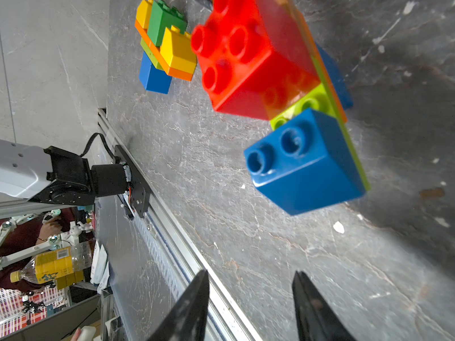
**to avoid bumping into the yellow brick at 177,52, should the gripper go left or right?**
right

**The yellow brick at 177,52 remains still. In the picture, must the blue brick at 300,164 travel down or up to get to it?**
up

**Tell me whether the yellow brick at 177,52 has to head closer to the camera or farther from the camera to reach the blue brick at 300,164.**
closer

